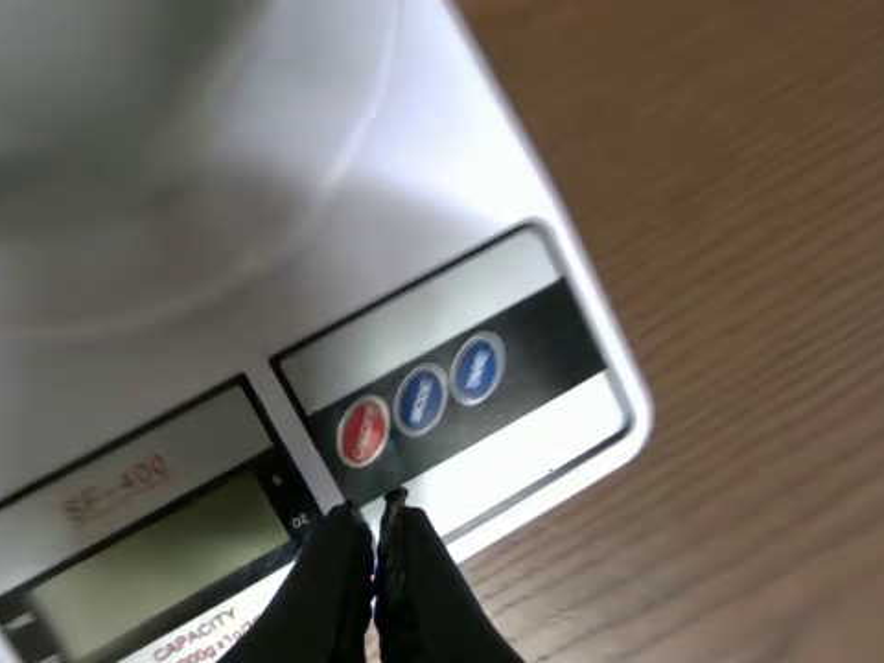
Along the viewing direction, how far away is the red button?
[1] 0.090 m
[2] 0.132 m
2
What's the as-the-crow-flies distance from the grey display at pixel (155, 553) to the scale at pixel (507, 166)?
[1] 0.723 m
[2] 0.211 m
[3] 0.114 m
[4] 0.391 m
3
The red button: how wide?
0.011 m
